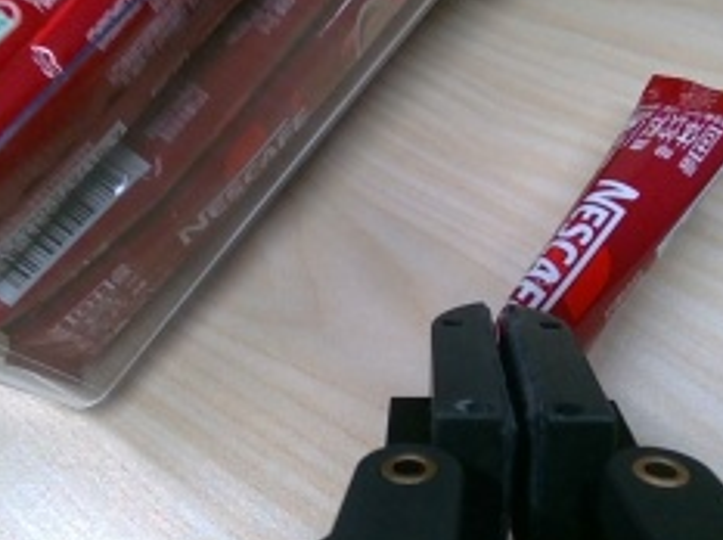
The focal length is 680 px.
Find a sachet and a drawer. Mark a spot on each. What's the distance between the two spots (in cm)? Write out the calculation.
Sachet: at (640, 200), depth ≈ 12.1 cm
Drawer: at (85, 200), depth ≈ 11.3 cm
Gap in the image plane ≈ 9.6 cm
Depth gap = 12.1 − 11.3 = 0.8 cm
Straight-line distance = √(gap in the image plane² + depth gap²) = √(9.6² + 0.8²) = 9.6 cm
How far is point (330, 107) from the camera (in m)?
0.152
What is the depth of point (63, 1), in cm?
10.0
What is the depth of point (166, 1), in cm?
10.4
